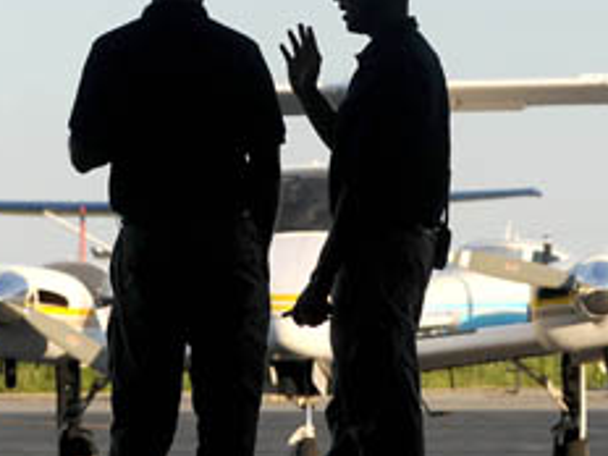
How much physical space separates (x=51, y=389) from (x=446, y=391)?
28.8 feet

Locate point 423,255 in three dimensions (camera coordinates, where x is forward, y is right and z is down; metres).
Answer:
(7.81, 0.37, 0.09)

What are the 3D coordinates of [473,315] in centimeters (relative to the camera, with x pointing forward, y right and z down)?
(1843, 125, 65)

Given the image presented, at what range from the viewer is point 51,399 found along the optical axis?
165ft

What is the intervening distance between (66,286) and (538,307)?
354 cm

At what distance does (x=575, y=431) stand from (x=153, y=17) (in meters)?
10.4

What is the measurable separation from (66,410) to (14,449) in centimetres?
754

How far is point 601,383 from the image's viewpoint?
62663mm

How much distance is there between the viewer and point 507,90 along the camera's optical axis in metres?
16.2

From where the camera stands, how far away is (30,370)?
5899cm

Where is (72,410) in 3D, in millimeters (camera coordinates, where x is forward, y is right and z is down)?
(17586, -1649, 1295)

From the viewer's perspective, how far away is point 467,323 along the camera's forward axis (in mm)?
18363

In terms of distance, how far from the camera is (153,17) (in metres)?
7.20

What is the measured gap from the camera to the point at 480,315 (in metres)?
18.5

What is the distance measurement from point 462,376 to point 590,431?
114ft

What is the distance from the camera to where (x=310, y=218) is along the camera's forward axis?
17.7 m

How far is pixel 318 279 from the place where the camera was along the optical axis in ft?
25.3
